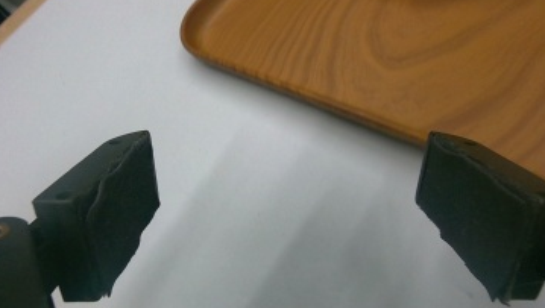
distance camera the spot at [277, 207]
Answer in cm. 14.0
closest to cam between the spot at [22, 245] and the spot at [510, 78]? spot at [22, 245]
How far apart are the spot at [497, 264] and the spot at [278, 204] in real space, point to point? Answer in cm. 8.3
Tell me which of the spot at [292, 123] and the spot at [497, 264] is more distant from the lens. spot at [292, 123]
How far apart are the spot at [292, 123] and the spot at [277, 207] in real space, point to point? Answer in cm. 4.3
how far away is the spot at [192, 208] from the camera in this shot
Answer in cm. 15.2
